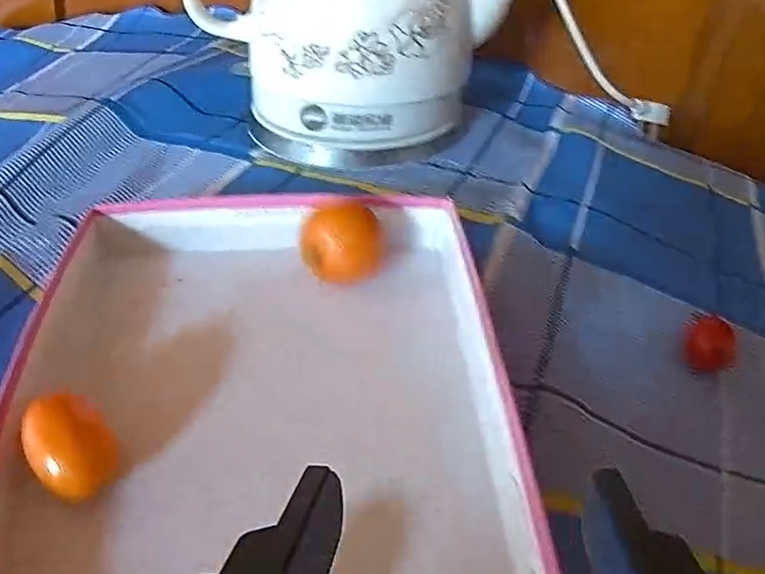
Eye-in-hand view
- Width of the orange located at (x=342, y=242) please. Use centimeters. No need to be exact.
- 4 cm
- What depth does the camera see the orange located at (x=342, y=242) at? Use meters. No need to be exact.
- 0.25 m
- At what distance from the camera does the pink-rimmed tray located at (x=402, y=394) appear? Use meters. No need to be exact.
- 0.23 m
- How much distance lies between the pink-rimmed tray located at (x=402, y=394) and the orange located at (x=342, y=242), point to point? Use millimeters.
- 73 mm
